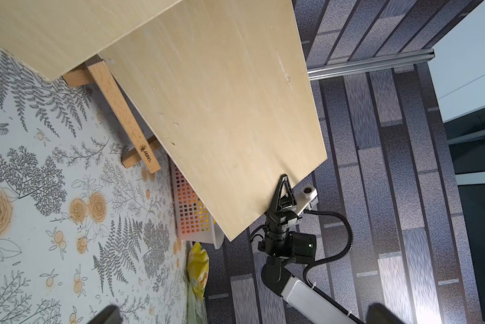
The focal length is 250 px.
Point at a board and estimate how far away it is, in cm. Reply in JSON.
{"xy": [209, 69], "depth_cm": 39.1}
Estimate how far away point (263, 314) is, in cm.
86.7
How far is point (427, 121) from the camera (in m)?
0.894
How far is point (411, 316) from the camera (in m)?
0.845
